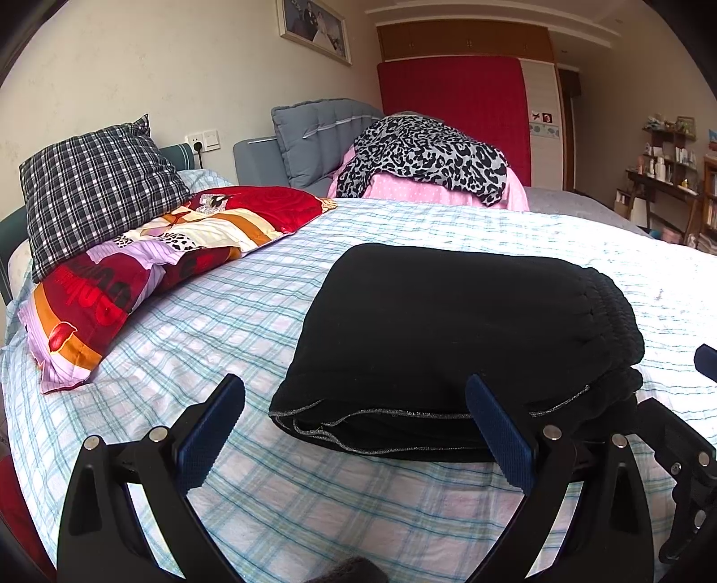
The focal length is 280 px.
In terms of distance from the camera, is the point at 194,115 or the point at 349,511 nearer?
the point at 349,511

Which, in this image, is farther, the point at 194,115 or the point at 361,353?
the point at 194,115

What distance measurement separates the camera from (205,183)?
83.8cm

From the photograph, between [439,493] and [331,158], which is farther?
[331,158]

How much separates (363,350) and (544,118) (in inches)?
167.54

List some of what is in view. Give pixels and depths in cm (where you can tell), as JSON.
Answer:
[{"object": "plaid bed sheet", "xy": [314, 502], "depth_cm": 12.9}, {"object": "red patterned pillow", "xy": [147, 278], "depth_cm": 28.9}, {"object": "leopard-print cloth", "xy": [425, 157], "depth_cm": 92.7}, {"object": "checked pillow", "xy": [98, 189]}, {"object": "grey cushion", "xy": [314, 135], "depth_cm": 129.8}]

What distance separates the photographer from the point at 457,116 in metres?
2.748

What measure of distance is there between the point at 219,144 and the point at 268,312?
1233 mm

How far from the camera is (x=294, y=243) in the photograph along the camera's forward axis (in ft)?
1.643

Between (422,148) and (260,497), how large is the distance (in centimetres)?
112.1

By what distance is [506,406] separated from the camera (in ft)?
0.244

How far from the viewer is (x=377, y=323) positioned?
0.202m

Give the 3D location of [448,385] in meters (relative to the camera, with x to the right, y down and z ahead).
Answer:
(0.055, 0.053, 0.149)

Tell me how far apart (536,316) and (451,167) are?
34.33 inches

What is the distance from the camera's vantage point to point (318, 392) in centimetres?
15.7

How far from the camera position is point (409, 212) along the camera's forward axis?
1.948 ft

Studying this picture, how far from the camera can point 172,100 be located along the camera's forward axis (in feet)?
2.507

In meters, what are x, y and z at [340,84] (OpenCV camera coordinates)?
(-0.132, -1.953, 2.016)
